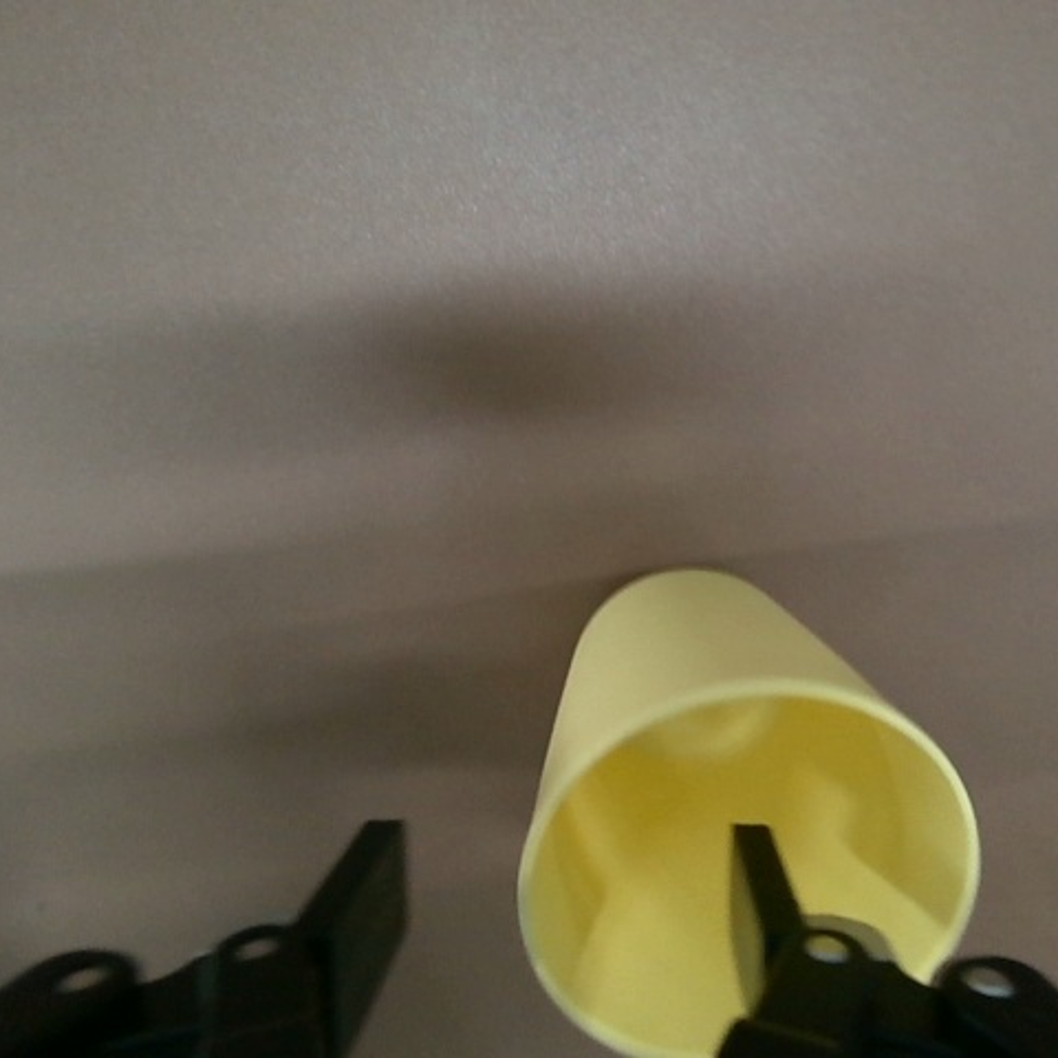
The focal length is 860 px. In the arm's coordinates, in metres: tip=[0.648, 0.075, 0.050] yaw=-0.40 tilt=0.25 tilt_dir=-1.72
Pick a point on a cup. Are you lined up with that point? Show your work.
Cup: pixel (704, 684)
Going straight down, the gripper lands at: (568, 861)
Offset right in the image ≈ 0.023 m
Offset up in the image ≈ 0.046 m
Image right, in the arm's axes = (cos(yaw), sin(yaw)) = (cos(-0.40), sin(-0.40)) = (0.921, -0.389)
Image up, in the arm's axes = (-sin(yaw), cos(yaw)) = (0.389, 0.921)
Move = offset right × image right + offset up × image up = 0.023 × (0.921, -0.389) + 0.046 × (0.389, 0.921) = (0.039, 0.033) m
New position = tip + move = (0.648, 0.075) + (0.039, 0.033) = (0.687, 0.108) m
Distance to move = √(0.039² + 0.033²) = 0.051 m
Lined up (within 0.02 m)? 0.051 ≥ 0.02, so no
